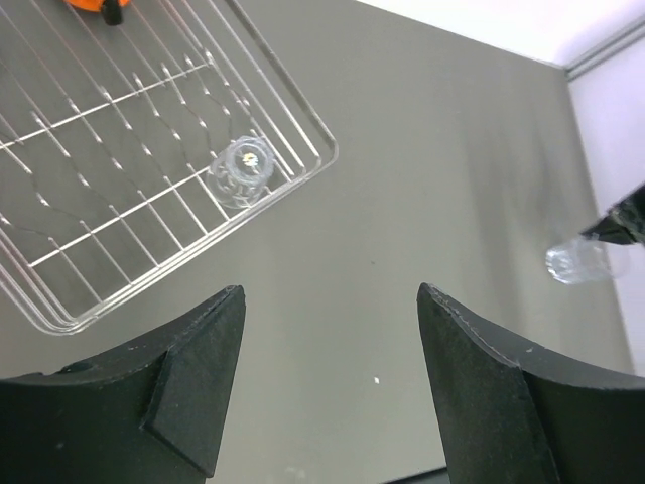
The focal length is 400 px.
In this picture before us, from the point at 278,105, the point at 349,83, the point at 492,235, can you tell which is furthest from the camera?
the point at 492,235

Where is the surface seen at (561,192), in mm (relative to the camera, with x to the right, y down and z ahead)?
(449, -97, 749)

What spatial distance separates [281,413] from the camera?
436 mm

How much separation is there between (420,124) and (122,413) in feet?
2.065

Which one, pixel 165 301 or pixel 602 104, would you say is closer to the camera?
pixel 165 301

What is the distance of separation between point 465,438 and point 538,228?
2.276 feet

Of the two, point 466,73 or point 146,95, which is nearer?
point 146,95

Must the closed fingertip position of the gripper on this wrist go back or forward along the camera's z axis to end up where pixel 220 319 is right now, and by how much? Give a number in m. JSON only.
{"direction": "back", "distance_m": 0.032}

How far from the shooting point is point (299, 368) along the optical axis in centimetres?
45.6

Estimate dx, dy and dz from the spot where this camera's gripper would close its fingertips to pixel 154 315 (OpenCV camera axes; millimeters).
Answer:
(-179, 55, 254)

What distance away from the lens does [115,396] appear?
0.063 metres

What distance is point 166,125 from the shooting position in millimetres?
404

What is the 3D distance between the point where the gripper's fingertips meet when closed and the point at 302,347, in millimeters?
332

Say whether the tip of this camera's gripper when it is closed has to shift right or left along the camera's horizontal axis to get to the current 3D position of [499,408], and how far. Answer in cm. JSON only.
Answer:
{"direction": "right", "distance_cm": 3.2}

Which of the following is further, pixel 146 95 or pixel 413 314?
pixel 413 314

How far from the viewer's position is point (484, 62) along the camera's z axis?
738 mm

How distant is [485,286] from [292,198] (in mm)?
332

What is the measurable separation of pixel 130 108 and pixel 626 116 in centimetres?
91.7

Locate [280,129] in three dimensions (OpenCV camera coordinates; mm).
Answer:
(-62, -148, 515)

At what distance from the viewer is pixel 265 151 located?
40.0cm

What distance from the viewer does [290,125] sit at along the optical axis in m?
0.523

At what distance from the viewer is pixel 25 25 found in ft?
1.310

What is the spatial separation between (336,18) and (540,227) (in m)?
0.495

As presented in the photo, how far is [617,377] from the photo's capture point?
0.065 metres

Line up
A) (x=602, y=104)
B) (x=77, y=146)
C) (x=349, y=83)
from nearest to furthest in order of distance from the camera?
1. (x=77, y=146)
2. (x=349, y=83)
3. (x=602, y=104)

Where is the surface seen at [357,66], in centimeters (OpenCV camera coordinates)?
(4.5, -26.9, 59.8)

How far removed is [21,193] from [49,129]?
70mm
